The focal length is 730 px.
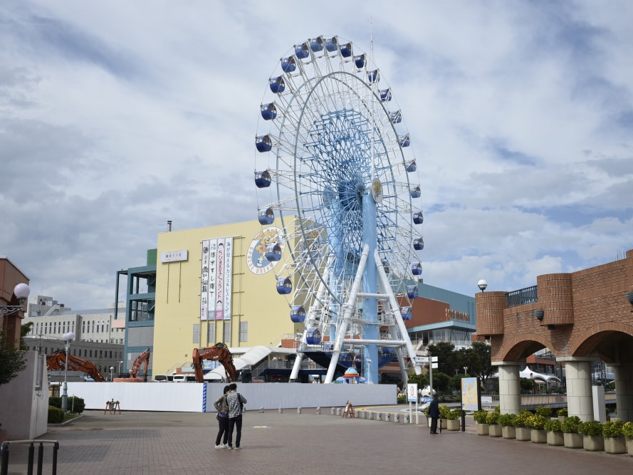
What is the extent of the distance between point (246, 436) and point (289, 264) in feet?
99.3

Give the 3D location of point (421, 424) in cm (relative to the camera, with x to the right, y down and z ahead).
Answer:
(471, 839, 3269)

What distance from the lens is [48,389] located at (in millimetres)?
28283

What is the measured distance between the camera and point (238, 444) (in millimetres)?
20672

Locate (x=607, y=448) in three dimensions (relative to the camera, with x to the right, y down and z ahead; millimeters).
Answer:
(7824, 5662, 19574)

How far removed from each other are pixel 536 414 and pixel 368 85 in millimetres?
39925

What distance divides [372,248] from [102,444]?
40.9 m

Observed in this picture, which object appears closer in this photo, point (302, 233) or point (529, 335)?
point (529, 335)

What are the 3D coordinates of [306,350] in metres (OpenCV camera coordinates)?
(-0.84, 9.50, 60.93)

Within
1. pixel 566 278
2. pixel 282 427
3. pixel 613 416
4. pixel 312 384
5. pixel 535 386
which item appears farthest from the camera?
pixel 535 386

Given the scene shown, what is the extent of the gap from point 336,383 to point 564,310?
102 feet

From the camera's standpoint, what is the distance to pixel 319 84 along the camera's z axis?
179ft

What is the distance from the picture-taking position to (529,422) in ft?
76.4

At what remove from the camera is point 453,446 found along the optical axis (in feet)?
71.8

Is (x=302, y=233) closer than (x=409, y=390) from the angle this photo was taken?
No

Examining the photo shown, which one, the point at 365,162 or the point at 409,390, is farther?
the point at 365,162

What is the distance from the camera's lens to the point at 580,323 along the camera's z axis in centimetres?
2496

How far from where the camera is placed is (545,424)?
74.1ft

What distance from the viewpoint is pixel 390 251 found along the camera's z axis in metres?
63.1

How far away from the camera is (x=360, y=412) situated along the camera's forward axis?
40.1 metres

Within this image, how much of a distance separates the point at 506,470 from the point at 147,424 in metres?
19.9

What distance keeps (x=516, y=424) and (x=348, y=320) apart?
33.9 m

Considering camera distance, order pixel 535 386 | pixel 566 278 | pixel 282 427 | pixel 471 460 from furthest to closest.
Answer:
pixel 535 386, pixel 282 427, pixel 566 278, pixel 471 460
